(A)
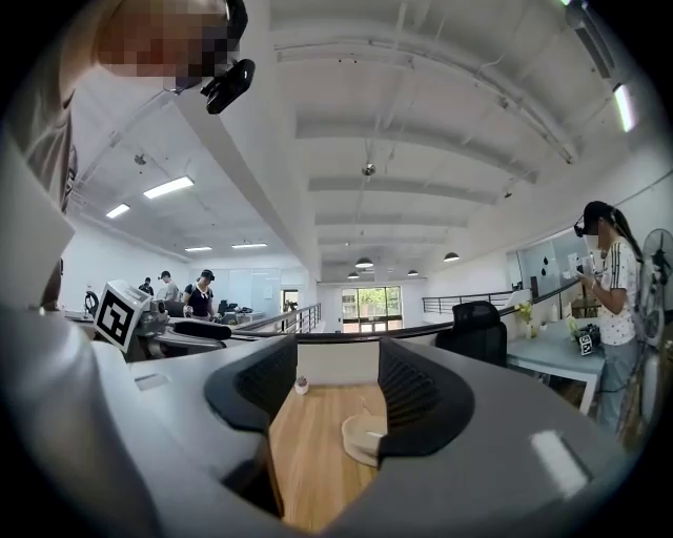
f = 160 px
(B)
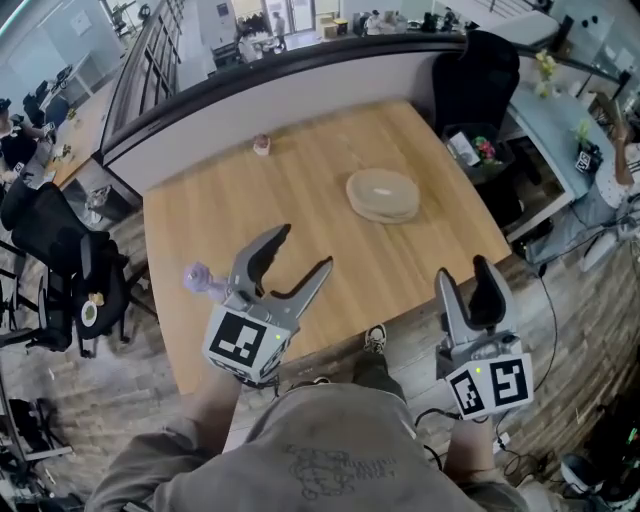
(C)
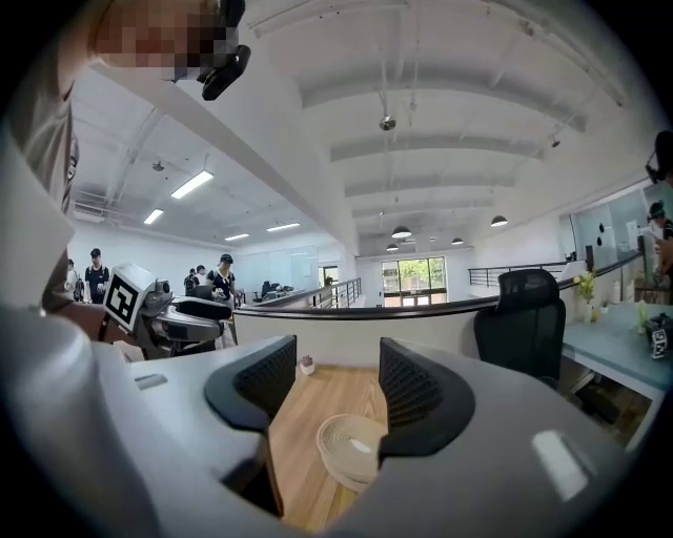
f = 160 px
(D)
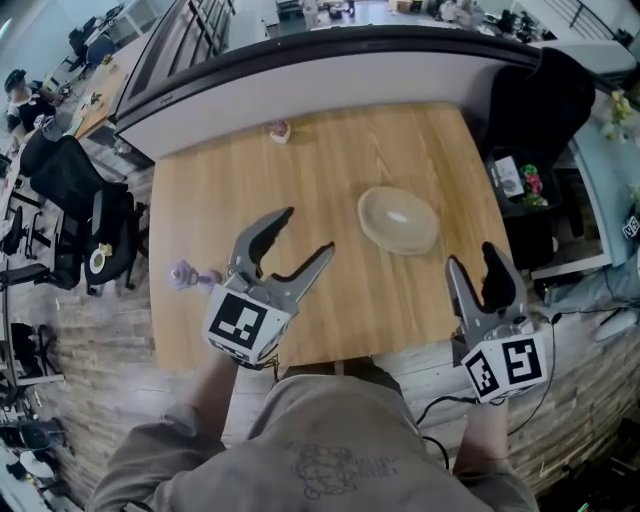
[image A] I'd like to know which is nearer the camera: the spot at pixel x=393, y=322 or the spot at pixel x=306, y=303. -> spot at pixel x=306, y=303
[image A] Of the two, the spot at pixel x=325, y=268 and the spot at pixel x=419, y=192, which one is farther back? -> spot at pixel x=325, y=268
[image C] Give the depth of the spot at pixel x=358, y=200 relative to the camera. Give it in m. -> 4.86
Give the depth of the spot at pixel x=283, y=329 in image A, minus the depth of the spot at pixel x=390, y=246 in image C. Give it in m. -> -4.14
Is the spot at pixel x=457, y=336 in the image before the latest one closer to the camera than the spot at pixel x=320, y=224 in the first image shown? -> yes
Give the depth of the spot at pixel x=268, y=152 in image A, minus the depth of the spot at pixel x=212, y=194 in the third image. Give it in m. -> -2.41
